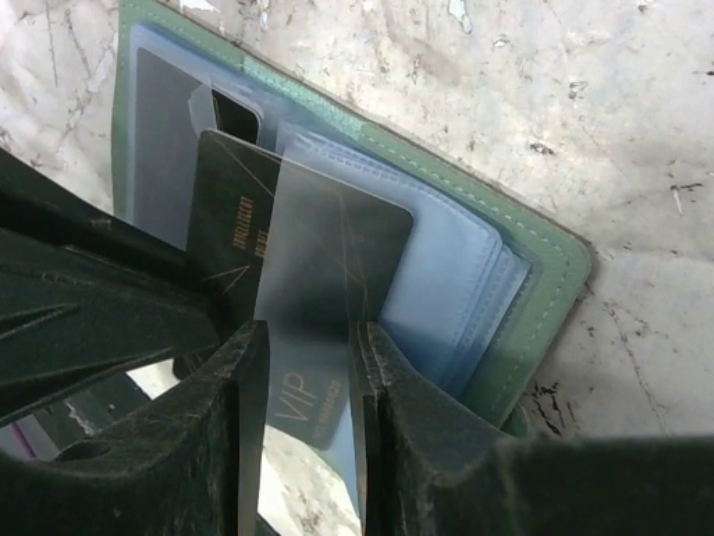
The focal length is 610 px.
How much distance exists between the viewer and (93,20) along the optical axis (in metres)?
0.208

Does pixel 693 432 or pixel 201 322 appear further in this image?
pixel 201 322

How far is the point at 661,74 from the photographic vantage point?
0.097m

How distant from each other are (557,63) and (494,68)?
0.012m

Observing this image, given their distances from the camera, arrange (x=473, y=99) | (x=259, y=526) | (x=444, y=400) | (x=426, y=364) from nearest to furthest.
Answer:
(x=444, y=400), (x=473, y=99), (x=426, y=364), (x=259, y=526)

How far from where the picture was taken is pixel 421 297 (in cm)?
13.6

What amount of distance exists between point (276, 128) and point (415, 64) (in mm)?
41

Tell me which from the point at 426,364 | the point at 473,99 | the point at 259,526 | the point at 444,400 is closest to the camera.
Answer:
the point at 444,400

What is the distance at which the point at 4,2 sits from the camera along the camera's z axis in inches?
9.98

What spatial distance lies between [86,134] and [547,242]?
7.65 inches

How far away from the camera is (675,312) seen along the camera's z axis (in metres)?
0.107

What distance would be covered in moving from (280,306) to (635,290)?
85 millimetres

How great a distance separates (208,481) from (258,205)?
0.283ft

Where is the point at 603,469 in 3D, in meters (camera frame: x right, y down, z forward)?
(0.013, 0.011, 0.033)

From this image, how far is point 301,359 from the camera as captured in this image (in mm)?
163

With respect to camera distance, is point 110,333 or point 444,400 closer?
point 444,400

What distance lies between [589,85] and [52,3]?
0.689 ft

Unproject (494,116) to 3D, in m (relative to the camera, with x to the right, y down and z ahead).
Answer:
(0.027, -0.030, 0.119)

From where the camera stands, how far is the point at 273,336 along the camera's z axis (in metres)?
0.164

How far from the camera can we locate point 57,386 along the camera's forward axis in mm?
155

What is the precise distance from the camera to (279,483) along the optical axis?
0.217 meters

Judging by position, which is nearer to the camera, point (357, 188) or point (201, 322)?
point (357, 188)

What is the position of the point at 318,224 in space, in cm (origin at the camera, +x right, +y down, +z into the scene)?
(-0.9, -1.0, 14.4)
